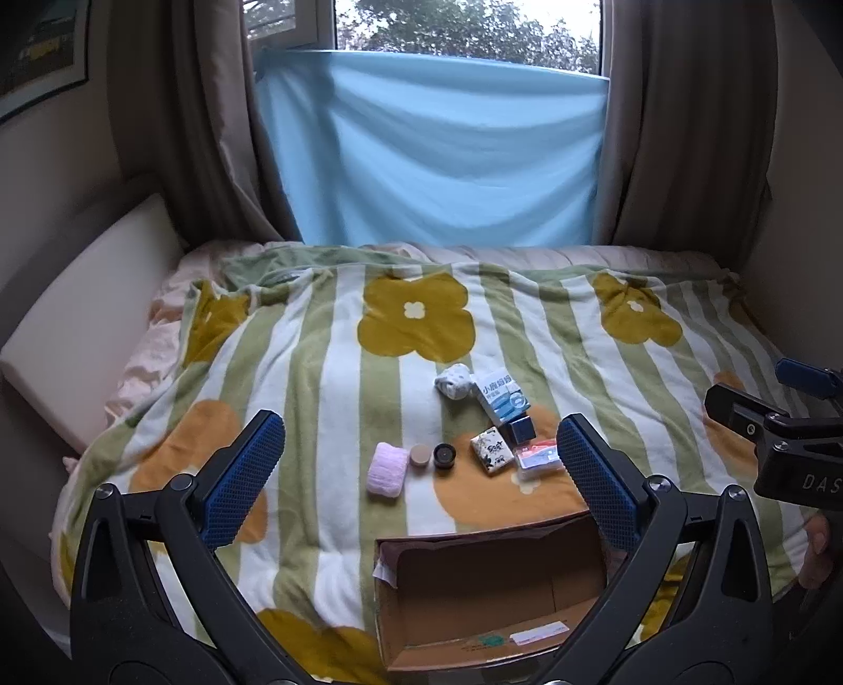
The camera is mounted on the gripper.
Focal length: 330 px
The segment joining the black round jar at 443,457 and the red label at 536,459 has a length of 14.1 centimeters.
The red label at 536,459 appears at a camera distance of 43.8 centimeters.
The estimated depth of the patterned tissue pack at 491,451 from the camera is 46.4 centimeters.
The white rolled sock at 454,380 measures 6.1 centimeters across.
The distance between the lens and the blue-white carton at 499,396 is 51.9 centimeters.
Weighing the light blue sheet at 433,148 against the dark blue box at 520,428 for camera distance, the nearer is the dark blue box.
